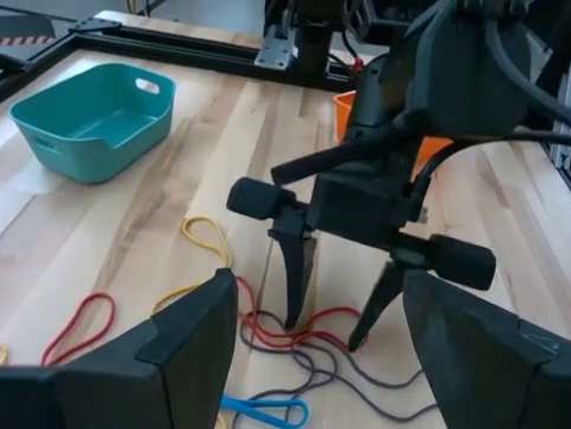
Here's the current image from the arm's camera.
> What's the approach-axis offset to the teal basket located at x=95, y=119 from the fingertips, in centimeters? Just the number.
37.3
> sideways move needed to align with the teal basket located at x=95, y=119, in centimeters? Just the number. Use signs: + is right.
-24.0
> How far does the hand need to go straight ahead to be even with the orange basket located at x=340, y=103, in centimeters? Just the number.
38.5
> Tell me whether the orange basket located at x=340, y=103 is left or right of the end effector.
right
